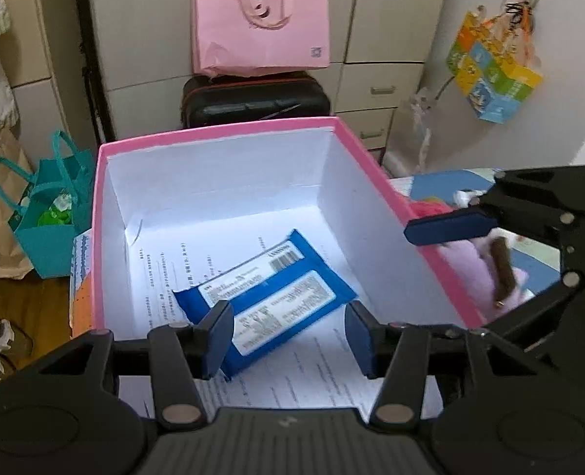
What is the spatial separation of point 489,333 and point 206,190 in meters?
0.276

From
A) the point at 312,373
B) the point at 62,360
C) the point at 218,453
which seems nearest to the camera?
the point at 218,453

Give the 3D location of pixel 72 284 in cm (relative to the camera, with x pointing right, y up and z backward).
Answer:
(-21.4, -4.7, -30.7)

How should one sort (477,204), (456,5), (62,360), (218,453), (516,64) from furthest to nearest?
(456,5) > (516,64) > (477,204) > (62,360) > (218,453)

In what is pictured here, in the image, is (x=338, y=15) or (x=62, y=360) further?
(x=338, y=15)

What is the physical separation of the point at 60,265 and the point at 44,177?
0.270m

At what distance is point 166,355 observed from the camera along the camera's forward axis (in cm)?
8.8

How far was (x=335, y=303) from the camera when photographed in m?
0.295

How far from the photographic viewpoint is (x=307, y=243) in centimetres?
32.7

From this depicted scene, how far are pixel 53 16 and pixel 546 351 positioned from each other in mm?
1169

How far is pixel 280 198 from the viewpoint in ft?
1.183

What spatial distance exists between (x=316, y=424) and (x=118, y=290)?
21.6 centimetres

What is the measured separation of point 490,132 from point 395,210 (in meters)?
0.917

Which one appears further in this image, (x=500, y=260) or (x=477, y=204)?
(x=500, y=260)

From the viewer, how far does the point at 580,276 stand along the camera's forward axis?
11.3cm

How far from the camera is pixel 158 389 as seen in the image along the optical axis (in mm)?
71

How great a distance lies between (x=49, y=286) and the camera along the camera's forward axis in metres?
0.971

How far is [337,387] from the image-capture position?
0.262 meters

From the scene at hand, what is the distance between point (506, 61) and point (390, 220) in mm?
761

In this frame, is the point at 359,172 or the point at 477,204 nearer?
the point at 477,204

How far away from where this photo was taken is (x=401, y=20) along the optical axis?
96.4 centimetres

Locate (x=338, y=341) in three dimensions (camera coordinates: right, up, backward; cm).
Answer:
(3.7, -8.5, -28.7)

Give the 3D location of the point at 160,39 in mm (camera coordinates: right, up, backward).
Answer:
(-330, 493, -769)
